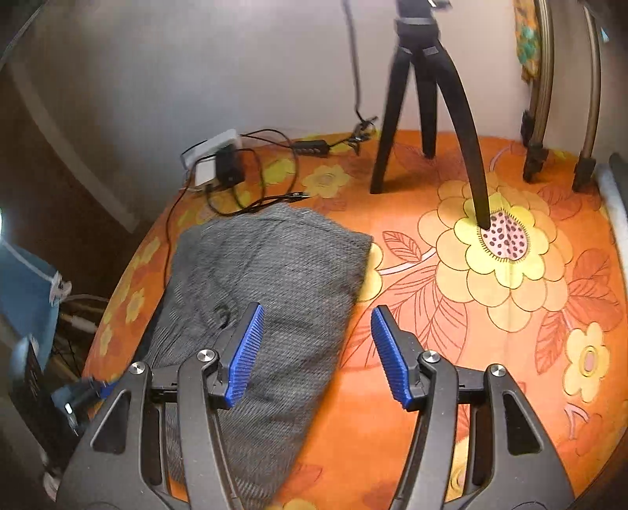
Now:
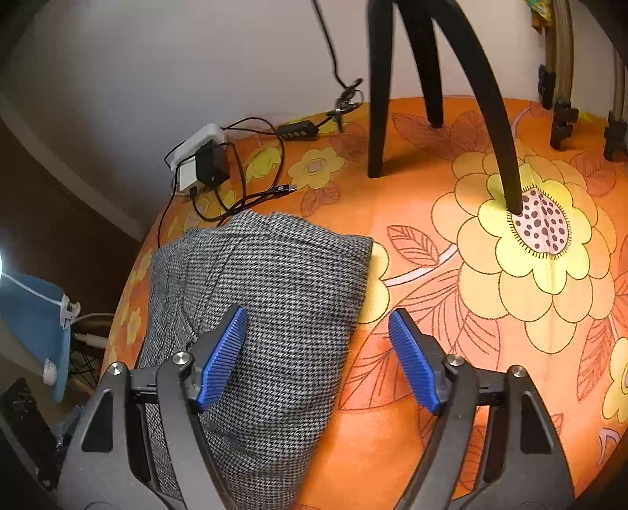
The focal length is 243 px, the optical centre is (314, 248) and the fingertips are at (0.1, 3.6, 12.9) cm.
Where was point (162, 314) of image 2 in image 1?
[186, 286]
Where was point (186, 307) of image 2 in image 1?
[217, 277]
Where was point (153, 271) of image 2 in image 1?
[179, 249]
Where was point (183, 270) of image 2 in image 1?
[218, 244]
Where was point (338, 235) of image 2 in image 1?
[350, 230]
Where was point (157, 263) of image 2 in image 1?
[187, 240]
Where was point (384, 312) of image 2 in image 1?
[377, 293]
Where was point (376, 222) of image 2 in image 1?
[374, 227]
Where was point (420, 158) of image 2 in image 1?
[412, 182]
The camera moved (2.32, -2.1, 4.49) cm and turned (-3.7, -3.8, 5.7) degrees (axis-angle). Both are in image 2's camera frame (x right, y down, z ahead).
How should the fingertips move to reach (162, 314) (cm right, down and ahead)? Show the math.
Same point in image 1: (186, 286)
Lens distortion: too large to triangulate
Estimated depth ≈ 16.1 cm
Right of the camera ≈ -12.1 cm
Down from the camera ≈ 5.3 cm
Offset = (right, down, depth) − fingertips = (-12.1, 5.3, 16.1) − (0.1, 3.6, 12.9) = (-12.2, 1.7, 3.2) cm
Between the fingers? no
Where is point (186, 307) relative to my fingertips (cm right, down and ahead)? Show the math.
Same point in image 1: (217, 277)
Lens distortion: too large to triangulate
Estimated depth ≈ 13.8 cm
Right of the camera ≈ -8.3 cm
Down from the camera ≈ 3.9 cm
Offset = (right, down, depth) − fingertips = (-8.3, 3.9, 13.8) − (0.1, 3.6, 12.9) = (-8.4, 0.3, 0.9) cm
Between the fingers? no
